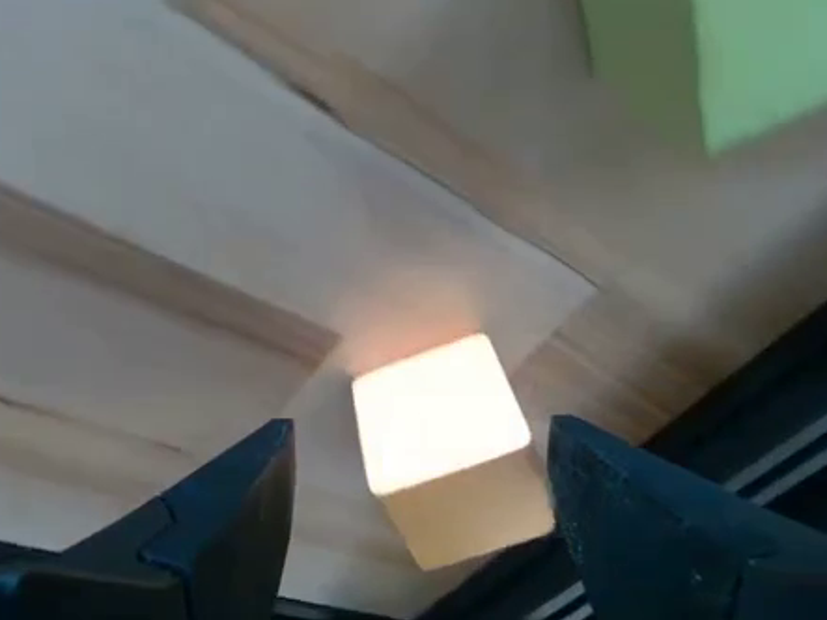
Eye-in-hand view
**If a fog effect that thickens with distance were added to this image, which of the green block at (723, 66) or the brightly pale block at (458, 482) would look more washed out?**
the brightly pale block

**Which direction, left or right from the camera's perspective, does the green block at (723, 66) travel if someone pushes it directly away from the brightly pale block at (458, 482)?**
right

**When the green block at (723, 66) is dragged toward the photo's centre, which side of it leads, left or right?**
left

